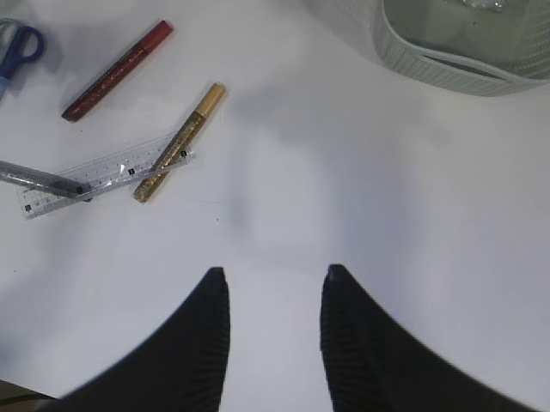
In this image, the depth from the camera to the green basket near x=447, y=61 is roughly 308 mm.
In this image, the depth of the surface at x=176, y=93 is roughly 401 mm.
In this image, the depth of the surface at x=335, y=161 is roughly 388 mm.
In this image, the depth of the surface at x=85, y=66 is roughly 408 mm.
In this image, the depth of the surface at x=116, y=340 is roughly 390 mm.
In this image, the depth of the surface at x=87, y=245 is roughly 397 mm.
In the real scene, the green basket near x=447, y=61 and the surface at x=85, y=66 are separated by 324 mm, point to point.
